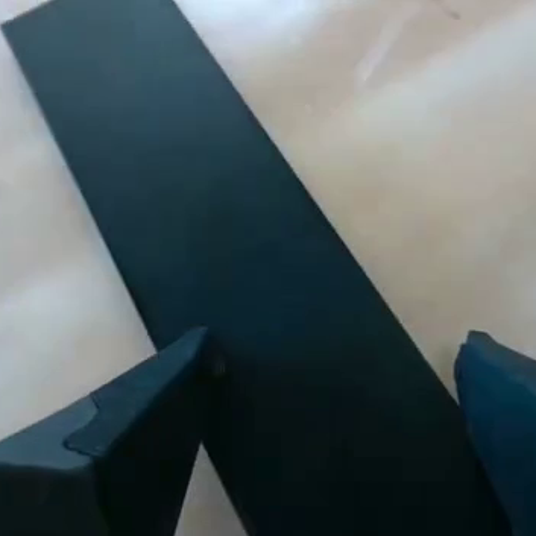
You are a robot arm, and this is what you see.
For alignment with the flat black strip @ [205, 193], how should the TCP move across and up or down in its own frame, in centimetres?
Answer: left: 2.9cm, up: 3.3cm
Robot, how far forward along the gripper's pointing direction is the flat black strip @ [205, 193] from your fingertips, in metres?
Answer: 0.023m
